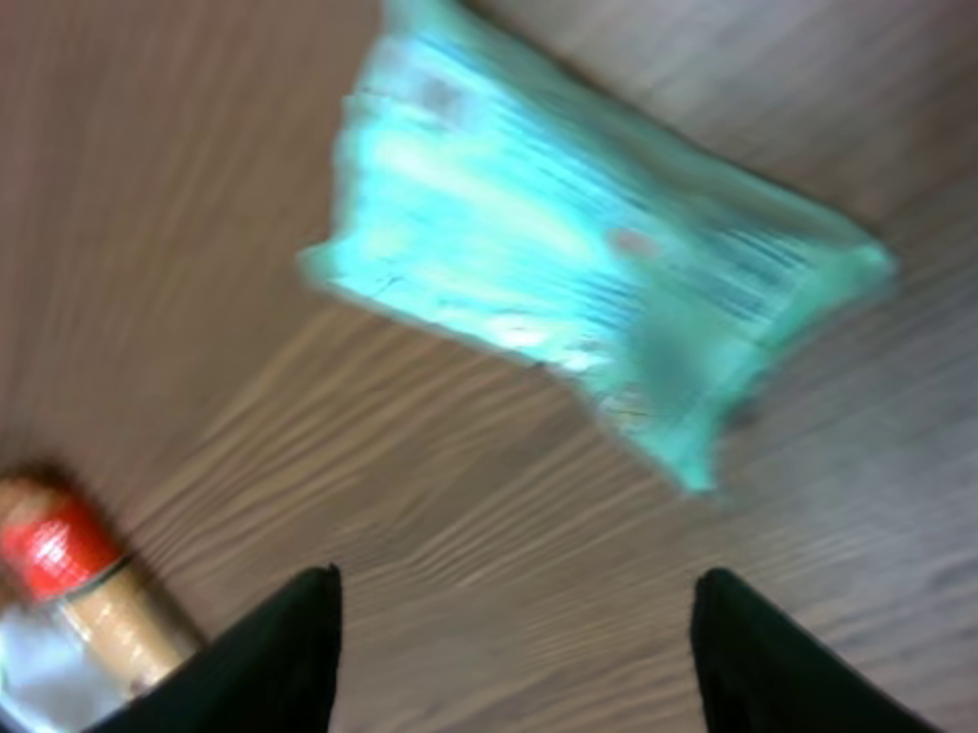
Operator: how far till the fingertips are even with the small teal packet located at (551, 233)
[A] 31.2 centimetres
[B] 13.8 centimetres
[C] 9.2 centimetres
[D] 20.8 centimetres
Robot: [C] 9.2 centimetres
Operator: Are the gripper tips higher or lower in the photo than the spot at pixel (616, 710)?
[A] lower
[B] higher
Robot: [B] higher
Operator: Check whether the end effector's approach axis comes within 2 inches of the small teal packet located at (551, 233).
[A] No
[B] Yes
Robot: [B] Yes
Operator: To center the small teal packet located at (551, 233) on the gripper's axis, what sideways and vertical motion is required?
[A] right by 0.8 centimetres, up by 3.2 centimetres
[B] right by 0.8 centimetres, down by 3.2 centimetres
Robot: [A] right by 0.8 centimetres, up by 3.2 centimetres
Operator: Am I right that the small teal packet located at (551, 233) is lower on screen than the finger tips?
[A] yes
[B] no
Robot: [B] no
